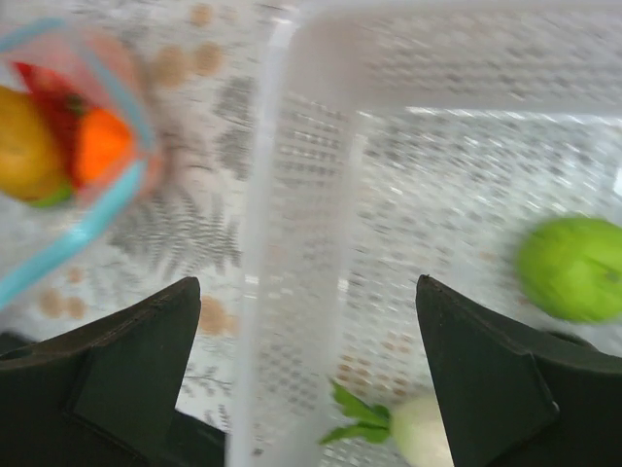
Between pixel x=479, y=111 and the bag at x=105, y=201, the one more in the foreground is the bag at x=105, y=201.
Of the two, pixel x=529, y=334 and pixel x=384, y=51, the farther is pixel x=384, y=51.
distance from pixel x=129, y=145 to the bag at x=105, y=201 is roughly 9 centimetres
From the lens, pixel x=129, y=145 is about 29 centimetres away.
